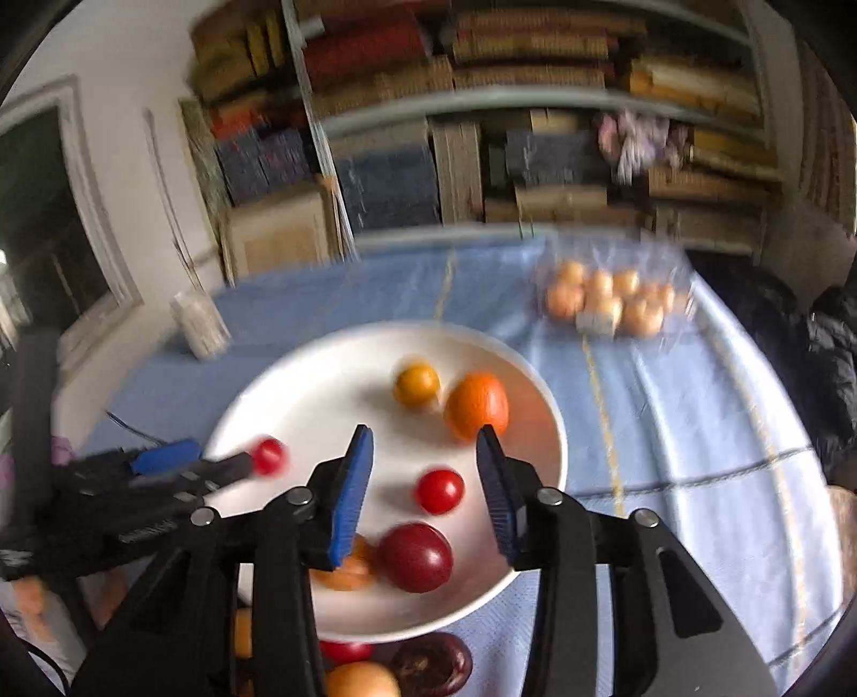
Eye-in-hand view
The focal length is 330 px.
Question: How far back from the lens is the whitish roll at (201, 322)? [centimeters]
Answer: Close to 37.2 cm.

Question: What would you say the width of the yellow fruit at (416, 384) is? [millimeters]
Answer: My estimate is 35 mm.

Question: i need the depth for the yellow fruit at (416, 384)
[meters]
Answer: Around 0.242 m.

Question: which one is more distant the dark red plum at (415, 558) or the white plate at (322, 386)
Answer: The white plate.

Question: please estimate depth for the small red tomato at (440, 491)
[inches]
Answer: 6.8 in or so.

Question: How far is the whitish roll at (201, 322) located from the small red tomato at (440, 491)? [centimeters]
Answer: ~38.6 cm

